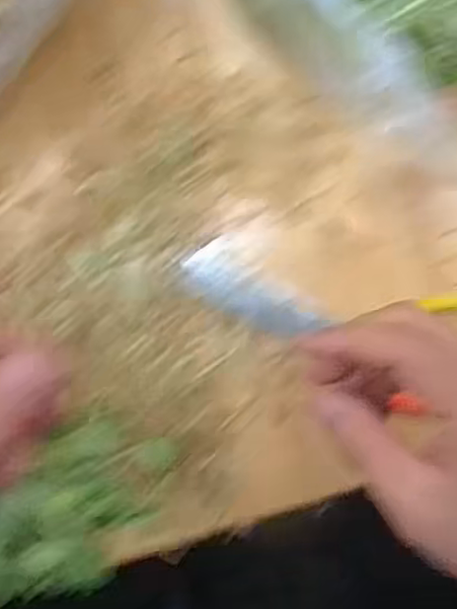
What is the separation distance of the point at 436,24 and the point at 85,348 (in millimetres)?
267

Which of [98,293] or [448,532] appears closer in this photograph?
[448,532]

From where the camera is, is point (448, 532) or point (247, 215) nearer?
point (448, 532)

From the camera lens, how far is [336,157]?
379 mm

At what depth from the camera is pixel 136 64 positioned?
1.263 ft

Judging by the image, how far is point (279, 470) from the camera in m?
0.382

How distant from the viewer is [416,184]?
1.236 ft

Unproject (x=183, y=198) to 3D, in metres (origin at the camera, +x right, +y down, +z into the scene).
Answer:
(-0.026, -0.064, 0.382)

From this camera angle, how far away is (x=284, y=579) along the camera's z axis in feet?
1.546

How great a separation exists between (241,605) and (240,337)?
0.211 m

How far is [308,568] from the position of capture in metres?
0.474

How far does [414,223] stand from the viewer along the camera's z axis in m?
0.380

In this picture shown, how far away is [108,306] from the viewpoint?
37.6cm

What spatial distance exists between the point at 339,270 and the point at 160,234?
110 mm

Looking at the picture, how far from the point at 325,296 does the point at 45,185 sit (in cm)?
17.8

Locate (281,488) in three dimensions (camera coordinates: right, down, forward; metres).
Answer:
(0.033, 0.109, 0.382)

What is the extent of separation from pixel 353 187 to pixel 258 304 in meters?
0.094

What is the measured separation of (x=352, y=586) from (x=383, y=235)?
0.867 feet

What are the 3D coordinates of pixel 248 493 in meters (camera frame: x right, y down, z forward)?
(0.013, 0.111, 0.381)

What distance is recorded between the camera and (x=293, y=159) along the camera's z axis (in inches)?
15.03

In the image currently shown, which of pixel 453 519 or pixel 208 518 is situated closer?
pixel 453 519
